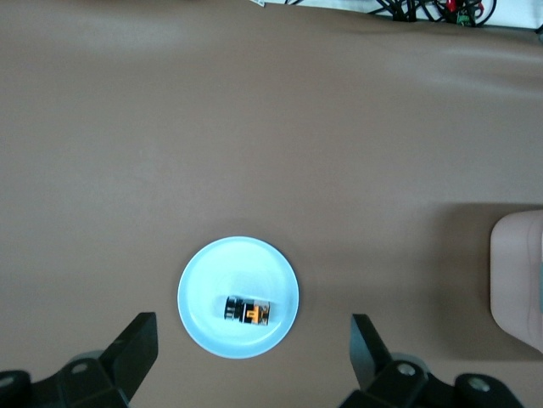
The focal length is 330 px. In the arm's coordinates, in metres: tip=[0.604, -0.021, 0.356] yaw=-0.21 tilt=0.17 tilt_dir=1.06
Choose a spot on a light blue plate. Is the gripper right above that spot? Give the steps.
Light blue plate: pixel (243, 267)
Going straight down, the gripper lands at: (257, 264)
Error right in the picture ≈ -0.022 m
Error up in the picture ≈ -0.005 m
Picture right, in the arm's axes = (cos(yaw), sin(yaw)) = (cos(-0.21), sin(-0.21)) = (0.978, -0.208)
Picture up, in the arm's axes = (-sin(yaw), cos(yaw)) = (0.208, 0.978)
Move = error right × picture right + error up × picture up = -0.022 × (0.978, -0.208) + (-0.005) × (0.208, 0.978) = (-0.023, 0.000) m
Target = tip + move = (0.604, -0.021) + (-0.023, 0.000) = (0.581, -0.021) m
Length of the move = √((-0.023)² + 0.000²) = 0.023 m
Lined up (within 0.02 m)? 0.023 ≥ 0.02, so no
